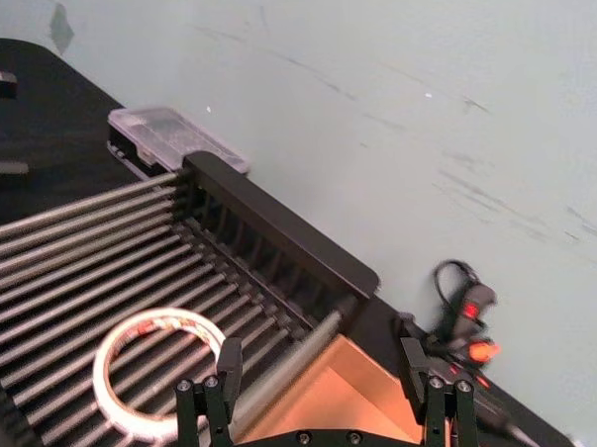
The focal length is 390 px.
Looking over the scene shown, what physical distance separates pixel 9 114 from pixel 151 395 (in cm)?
43.2

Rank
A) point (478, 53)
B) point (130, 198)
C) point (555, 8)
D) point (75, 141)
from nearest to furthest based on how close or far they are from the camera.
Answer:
point (555, 8)
point (478, 53)
point (130, 198)
point (75, 141)

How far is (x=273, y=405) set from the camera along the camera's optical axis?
9.99 inches

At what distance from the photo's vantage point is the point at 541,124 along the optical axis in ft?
0.92

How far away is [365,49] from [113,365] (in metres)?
0.33

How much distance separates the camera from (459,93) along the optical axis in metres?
0.31

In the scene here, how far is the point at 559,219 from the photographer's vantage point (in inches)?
11.51

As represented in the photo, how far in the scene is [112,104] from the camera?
1.936 feet

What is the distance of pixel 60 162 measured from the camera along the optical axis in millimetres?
448

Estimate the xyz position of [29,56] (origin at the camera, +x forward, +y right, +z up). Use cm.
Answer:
(63.4, -42.9, 26.6)

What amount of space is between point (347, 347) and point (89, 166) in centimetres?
35.8

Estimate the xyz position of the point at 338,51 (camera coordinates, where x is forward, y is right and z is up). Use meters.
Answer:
(0.363, 0.037, 0.159)

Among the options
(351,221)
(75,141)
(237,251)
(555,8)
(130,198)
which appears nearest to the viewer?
(555,8)

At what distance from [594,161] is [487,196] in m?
0.08

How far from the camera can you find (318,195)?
0.43 meters

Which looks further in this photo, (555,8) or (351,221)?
(351,221)

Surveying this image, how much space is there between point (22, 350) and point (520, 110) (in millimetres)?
392

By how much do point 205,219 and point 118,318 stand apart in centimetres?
12.5

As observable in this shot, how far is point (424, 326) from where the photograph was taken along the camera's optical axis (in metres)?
0.40

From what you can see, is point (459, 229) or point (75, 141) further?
point (75, 141)

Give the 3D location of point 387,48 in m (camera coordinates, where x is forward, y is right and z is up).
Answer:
(0.334, 0.076, 0.149)

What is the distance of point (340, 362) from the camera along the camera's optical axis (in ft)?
1.07

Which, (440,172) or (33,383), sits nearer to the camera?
(33,383)
